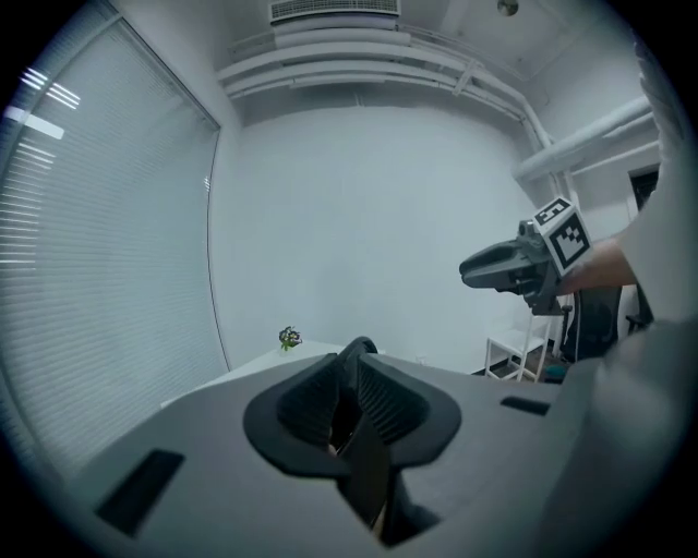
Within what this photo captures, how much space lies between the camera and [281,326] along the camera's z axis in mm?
1182

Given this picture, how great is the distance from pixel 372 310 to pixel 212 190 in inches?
56.82

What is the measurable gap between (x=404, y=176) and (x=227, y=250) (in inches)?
58.28

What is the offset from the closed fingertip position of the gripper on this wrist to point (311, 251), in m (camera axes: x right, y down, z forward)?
(-0.265, -0.238, 1.061)

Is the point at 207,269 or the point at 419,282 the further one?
the point at 419,282

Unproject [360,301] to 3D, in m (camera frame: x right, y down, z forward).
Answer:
(0.100, 0.182, 1.185)

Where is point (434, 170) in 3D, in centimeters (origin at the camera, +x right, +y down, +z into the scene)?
(75.3, -91.0, 116.5)

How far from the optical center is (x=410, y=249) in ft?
3.871

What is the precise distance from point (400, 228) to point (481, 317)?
108.4 cm

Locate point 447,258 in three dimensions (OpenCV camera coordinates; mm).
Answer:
(805, -141, 1186)

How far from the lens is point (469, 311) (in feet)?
3.939

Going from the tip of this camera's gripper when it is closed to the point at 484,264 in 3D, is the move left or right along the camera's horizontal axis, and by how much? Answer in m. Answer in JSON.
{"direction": "right", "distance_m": 0.224}

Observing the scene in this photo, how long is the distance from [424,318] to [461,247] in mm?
663

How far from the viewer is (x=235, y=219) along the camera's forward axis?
45.32 inches

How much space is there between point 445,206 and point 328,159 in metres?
1.024

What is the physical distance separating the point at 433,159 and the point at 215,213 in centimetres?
178.6

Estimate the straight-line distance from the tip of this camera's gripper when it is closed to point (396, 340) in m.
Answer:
1.235

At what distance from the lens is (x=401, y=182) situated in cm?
116.5

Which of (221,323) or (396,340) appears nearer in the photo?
(221,323)

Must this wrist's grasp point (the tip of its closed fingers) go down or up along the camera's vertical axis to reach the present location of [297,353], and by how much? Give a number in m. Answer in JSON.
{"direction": "down", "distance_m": 0.339}

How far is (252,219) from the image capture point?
1.155 metres

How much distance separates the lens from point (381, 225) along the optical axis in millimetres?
1172

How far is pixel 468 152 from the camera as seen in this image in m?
1.162

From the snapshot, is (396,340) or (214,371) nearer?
(214,371)

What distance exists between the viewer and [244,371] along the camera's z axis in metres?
0.633
